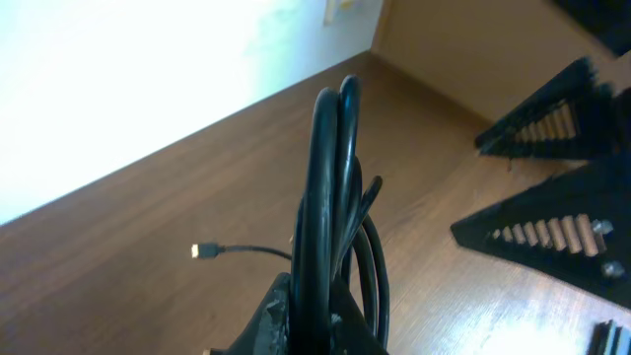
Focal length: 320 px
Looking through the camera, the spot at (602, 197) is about 111mm away.
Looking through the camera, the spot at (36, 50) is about 384mm away.
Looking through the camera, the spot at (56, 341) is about 388mm away.
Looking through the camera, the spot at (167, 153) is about 598mm away.
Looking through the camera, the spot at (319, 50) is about 787mm away.
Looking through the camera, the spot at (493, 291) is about 513mm away.
